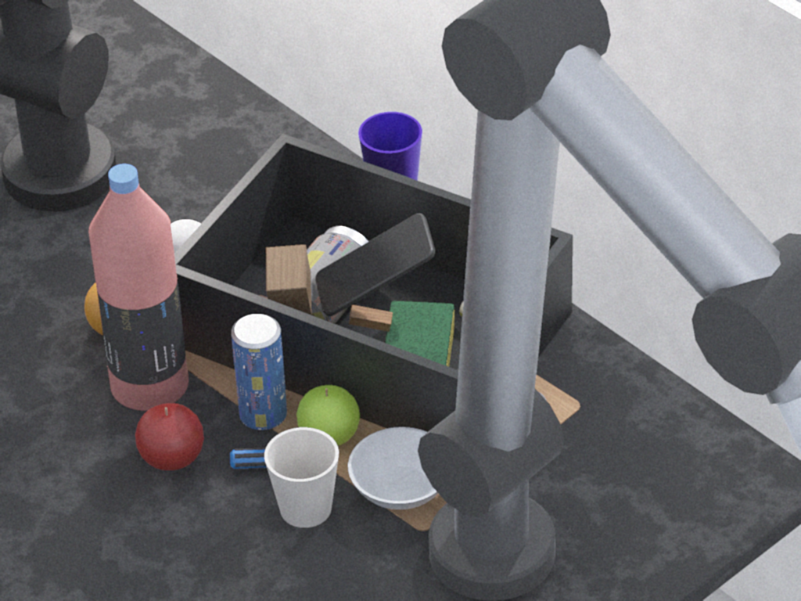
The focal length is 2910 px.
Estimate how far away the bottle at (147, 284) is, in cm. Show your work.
Actual span ≈ 8.7 cm
Edges: (97, 292), (176, 281)
Apparent span = √((176 - 97)² + (292 - 281)²) = 80 px
Distance = focal length × actual span / apparent span = 2910 × 8.7 / 80 = 316.5 cm
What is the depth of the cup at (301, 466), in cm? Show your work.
Actual span ≈ 10.5 cm
Edges: (301, 428), (301, 527)
Apparent span = 527 - 428 = 99 px
Distance = focal length × actual span / apparent span = 2910 × 10.5 / 99 = 308.6 cm
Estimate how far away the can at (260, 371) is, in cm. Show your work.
Actual span ≈ 5.2 cm
Edges: (235, 374), (283, 370)
Apparent span = √((283 - 235)² + (374 - 370)²) = 48 px
Distance = focal length × actual span / apparent span = 2910 × 5.2 / 48 = 315.2 cm
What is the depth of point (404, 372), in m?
3.13
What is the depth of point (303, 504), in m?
3.07
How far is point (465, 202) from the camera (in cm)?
329.3
